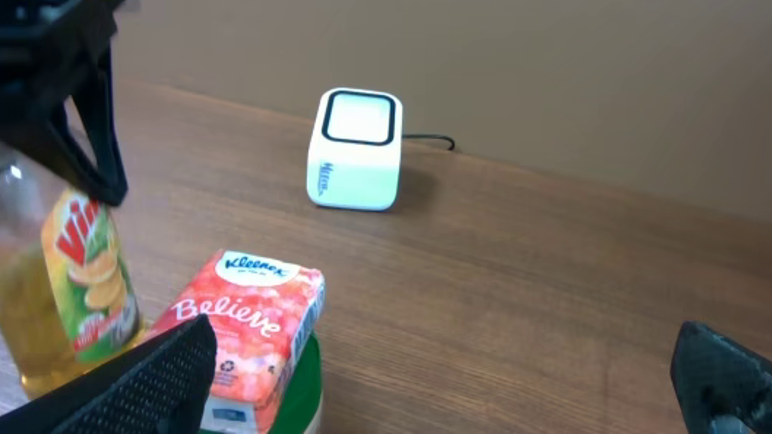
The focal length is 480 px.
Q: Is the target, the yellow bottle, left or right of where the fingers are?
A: left
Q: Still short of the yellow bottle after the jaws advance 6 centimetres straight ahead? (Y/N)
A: Y
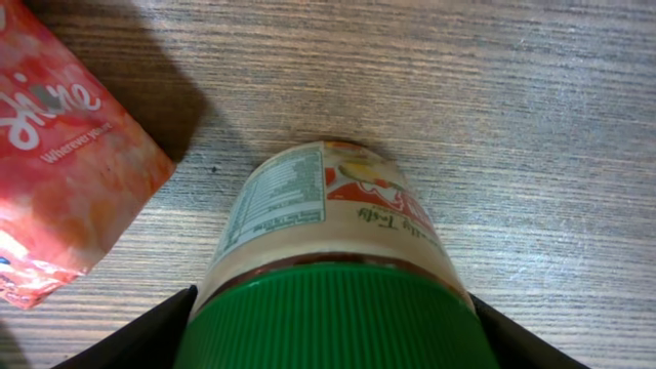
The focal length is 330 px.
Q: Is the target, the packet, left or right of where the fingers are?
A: left
